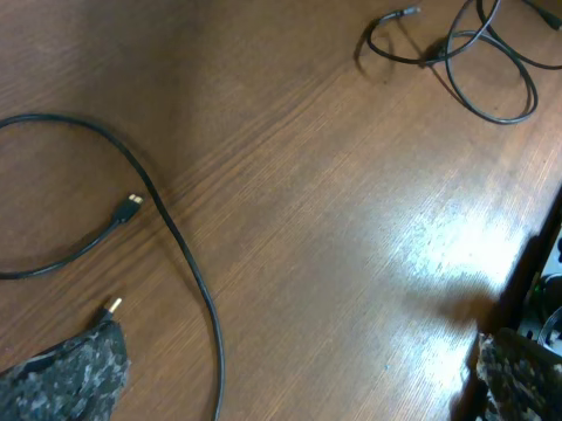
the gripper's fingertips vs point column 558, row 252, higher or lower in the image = lower
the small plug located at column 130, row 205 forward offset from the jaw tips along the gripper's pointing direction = 23.6cm
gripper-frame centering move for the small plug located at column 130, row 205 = 16.5cm left / 7.2cm down
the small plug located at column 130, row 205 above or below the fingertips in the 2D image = above
